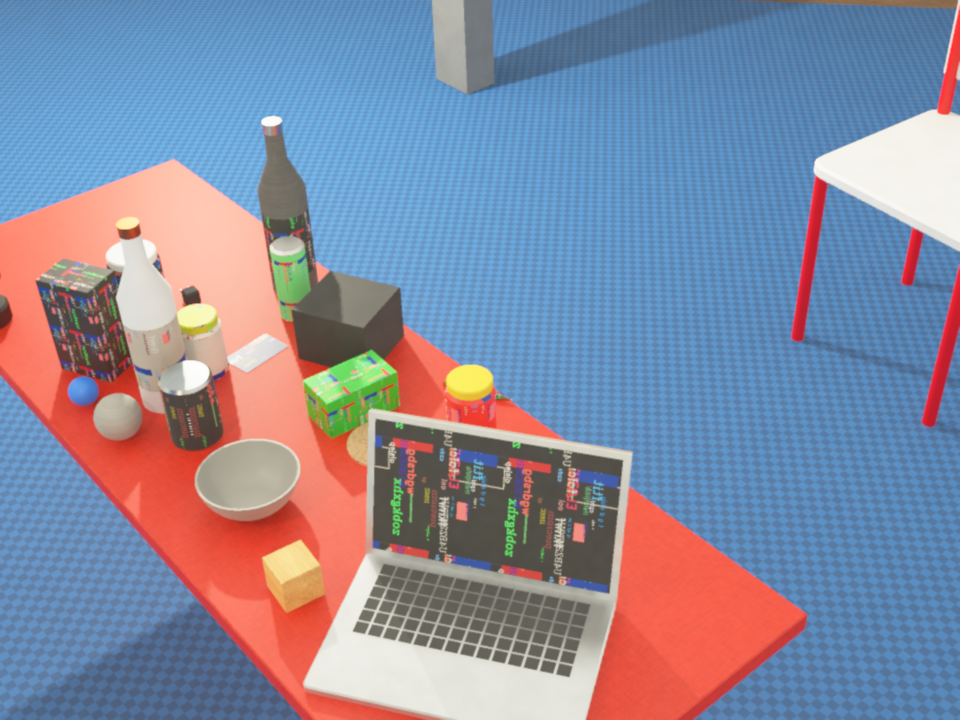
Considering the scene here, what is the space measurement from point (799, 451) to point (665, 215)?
0.97 metres

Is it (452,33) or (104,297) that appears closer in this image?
(104,297)

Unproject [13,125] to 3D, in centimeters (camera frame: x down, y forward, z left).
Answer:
(-73.5, 391.9, 146.2)

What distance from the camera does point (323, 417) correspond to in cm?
176.4

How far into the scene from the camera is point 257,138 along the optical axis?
379.8 centimetres

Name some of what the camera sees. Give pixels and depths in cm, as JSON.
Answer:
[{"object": "box", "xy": [351, 393], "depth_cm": 175.1}]

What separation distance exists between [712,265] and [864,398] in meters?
0.60

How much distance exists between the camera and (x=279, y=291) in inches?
77.45

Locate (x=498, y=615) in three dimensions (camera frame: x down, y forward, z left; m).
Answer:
(0.304, 1.490, -0.022)

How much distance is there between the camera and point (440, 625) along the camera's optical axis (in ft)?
4.86

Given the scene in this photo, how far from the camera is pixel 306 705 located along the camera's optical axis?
1411 millimetres

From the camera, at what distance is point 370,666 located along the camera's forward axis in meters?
1.44

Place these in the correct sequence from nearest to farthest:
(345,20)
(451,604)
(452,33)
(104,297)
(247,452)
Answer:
(451,604) < (247,452) < (104,297) < (452,33) < (345,20)

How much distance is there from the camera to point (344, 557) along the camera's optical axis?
159.0 centimetres

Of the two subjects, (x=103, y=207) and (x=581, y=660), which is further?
(x=103, y=207)

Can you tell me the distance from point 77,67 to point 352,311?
9.264 feet

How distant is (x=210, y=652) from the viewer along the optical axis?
2.24 m

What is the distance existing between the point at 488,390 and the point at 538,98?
245.7cm
